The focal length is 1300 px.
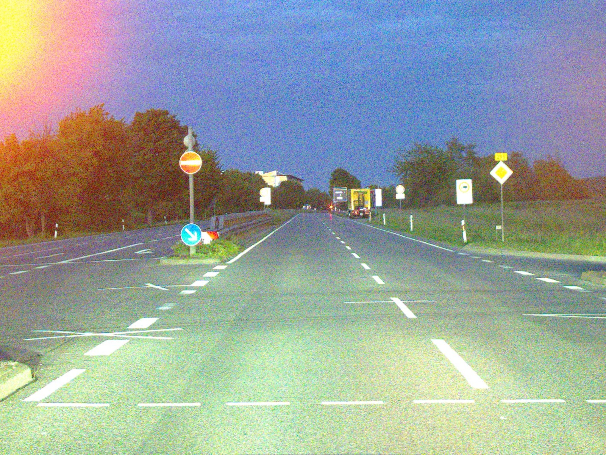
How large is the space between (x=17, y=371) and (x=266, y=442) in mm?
3434

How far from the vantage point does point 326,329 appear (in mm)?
16193

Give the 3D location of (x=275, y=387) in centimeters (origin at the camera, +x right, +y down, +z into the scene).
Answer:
(-23, 134, 1093)

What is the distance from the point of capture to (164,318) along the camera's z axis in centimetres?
1784

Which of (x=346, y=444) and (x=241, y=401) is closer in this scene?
(x=346, y=444)

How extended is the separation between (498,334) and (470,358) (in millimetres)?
2689

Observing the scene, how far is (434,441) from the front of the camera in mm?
8420

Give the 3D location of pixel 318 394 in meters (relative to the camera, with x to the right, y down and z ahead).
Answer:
(0.13, 1.37, 10.68)

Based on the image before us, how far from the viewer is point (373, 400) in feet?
33.7

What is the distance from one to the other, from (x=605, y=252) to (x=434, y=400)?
91.1 feet

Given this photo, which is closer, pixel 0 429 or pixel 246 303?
pixel 0 429

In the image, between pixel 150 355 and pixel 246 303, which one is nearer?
pixel 150 355

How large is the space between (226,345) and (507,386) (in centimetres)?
413

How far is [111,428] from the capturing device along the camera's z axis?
9013 millimetres

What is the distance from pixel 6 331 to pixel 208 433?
8.10 meters

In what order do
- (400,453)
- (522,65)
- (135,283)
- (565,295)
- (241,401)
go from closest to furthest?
(400,453)
(241,401)
(565,295)
(135,283)
(522,65)

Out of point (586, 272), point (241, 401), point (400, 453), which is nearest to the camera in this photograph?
point (400, 453)

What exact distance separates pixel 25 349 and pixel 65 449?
19.1ft

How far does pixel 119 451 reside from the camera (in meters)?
8.15

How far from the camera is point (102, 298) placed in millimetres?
21828

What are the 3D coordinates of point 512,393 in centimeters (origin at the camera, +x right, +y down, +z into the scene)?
(173, 135, 1068)

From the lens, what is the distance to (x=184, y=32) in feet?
114

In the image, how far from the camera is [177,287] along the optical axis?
2466cm
